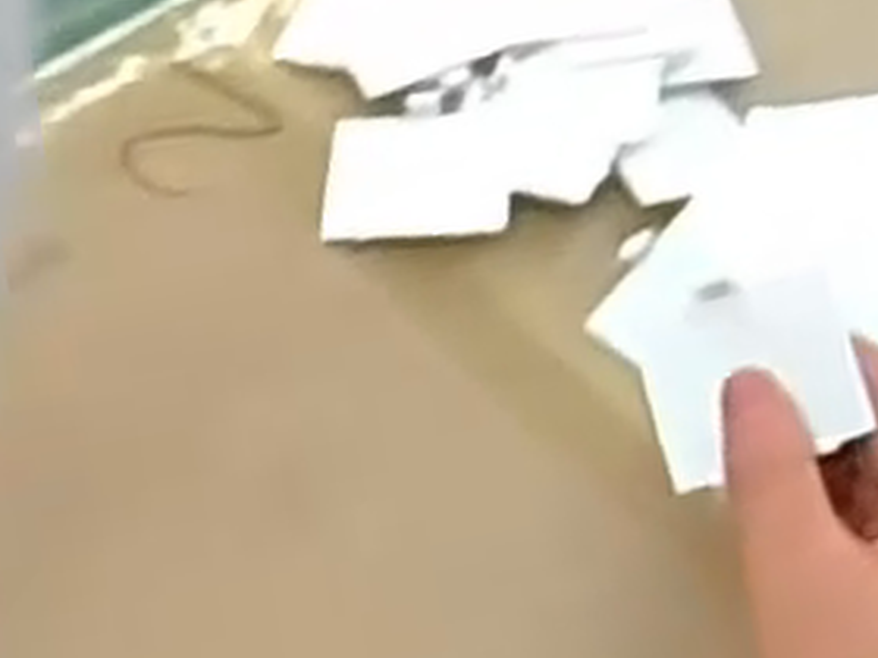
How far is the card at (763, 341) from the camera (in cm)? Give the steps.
Endpoints: (647, 405), (856, 342)
Real size ≈ 5.6 cm
Size in pixels = √((856 - 647)² + (405 - 342)²) = 218 px
Focal length ≈ 2060 px
Distance from the camera = focal length · real size / size in pixels = 2060 · 5.6 / 218 = 52.9 cm
